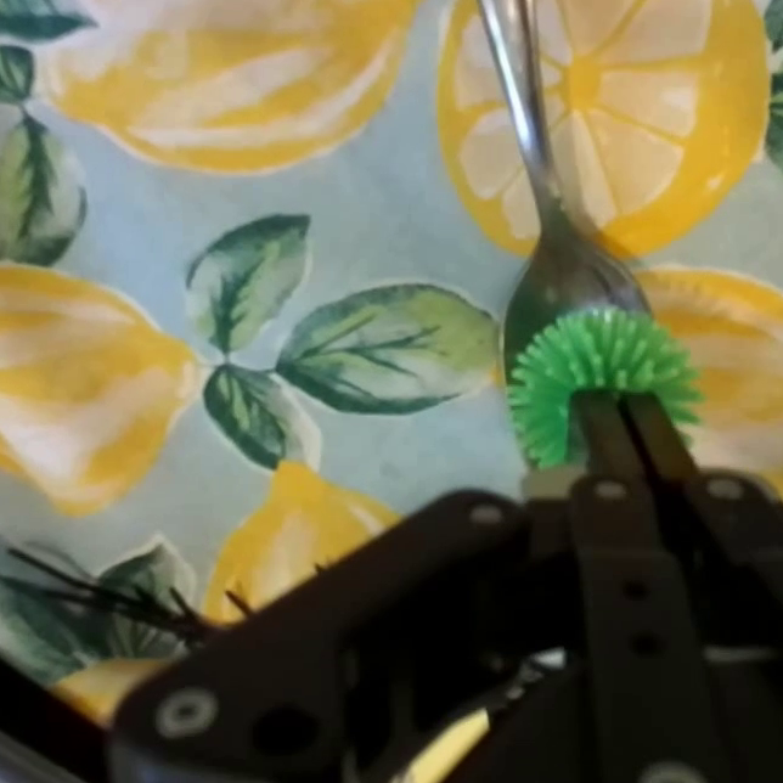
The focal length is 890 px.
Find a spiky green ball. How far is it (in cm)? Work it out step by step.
Position in the image: (606, 349)
Edge pixels: (510, 406), (686, 351)
Apparent size = √((686 − 510)² + (406 − 351)²) = 184 px
Physical size ≈ 3.7 cm
Distance from the camera = focal length × physical size / apparent size = 890 × 3.7 / 184 = 17.9 cm
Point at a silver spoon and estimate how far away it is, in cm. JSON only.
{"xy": [579, 279], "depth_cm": 20.8}
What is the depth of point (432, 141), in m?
0.200
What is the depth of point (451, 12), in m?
0.190
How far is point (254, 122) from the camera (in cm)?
20.0
